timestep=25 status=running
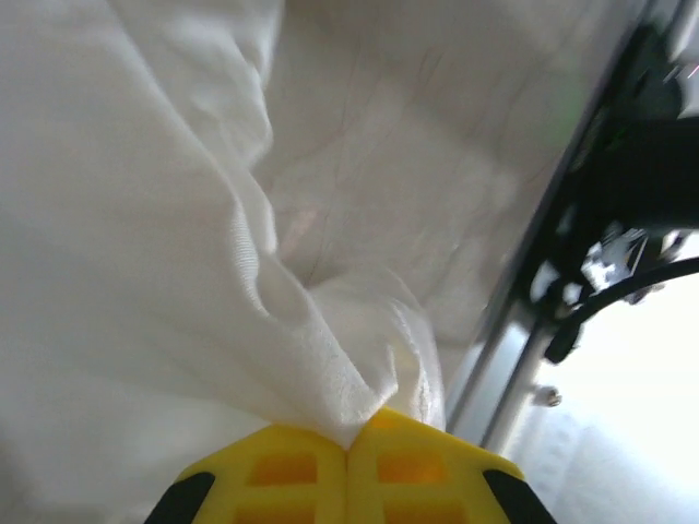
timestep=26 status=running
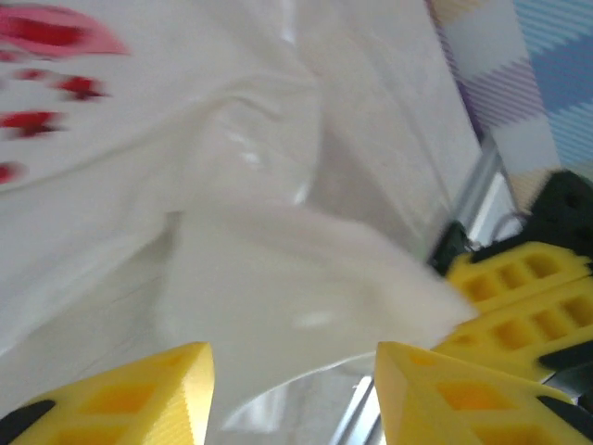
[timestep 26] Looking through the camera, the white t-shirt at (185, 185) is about 0.217 m away.
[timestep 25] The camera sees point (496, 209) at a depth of 0.202 m.
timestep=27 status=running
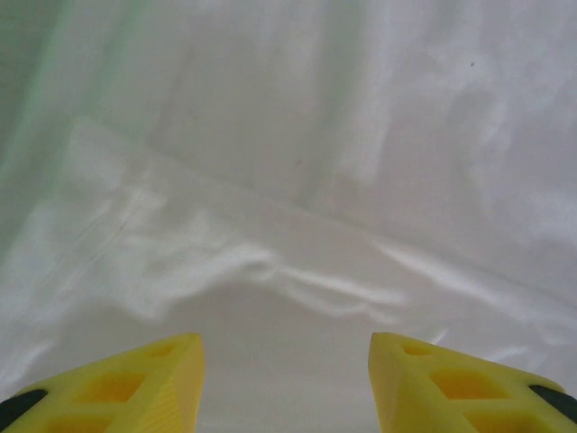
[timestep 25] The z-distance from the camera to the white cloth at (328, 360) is 0.085 m.
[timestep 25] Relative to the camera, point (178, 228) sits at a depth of 0.107 m.
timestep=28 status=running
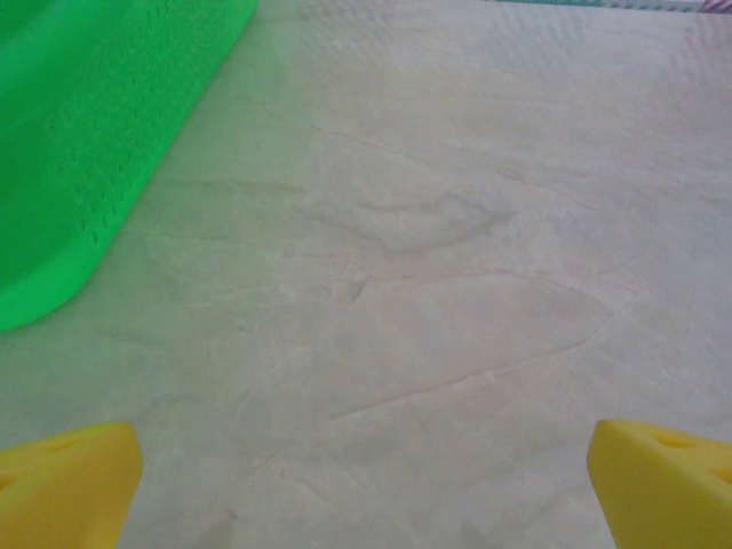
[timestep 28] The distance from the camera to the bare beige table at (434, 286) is 0.181 m.
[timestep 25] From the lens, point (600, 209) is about 0.233 m away.
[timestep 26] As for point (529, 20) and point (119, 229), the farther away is point (529, 20).
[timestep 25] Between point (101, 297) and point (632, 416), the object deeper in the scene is point (632, 416).
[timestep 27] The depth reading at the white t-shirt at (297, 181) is 0.141 m.
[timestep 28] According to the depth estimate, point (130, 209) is 0.194 m from the camera.
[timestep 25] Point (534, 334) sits 0.229 m from the camera.
